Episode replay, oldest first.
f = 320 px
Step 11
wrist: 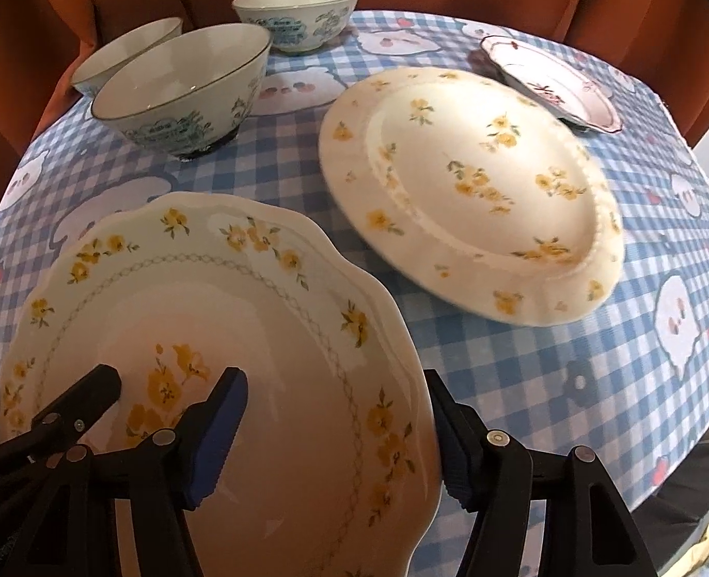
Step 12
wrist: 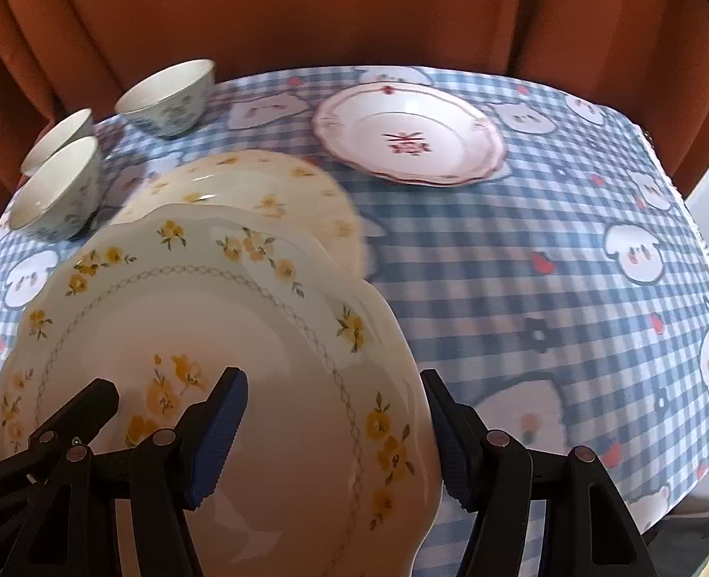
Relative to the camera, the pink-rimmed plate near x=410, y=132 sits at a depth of 29.3 centimeters.
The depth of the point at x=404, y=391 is 9.3 centimeters.
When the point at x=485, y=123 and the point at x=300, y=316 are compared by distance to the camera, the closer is the point at x=300, y=316.
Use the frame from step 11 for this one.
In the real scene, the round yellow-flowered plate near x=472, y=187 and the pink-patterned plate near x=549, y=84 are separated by 25.8 centimeters, point to point.
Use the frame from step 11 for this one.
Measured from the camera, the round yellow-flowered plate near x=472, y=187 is 18.8 centimeters away.
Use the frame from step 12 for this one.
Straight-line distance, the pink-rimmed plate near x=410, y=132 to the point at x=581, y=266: 20.9 centimeters.
